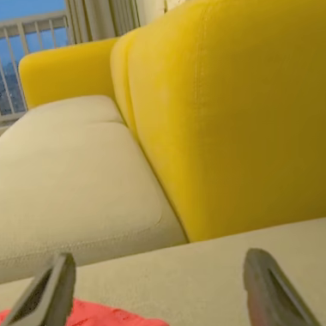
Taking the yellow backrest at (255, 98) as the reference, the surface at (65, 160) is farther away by 48 cm.
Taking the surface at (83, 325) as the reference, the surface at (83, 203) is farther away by 43 cm.
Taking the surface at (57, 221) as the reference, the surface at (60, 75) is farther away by 184 cm.
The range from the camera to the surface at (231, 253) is 47 cm.
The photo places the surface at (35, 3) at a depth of 328 cm.
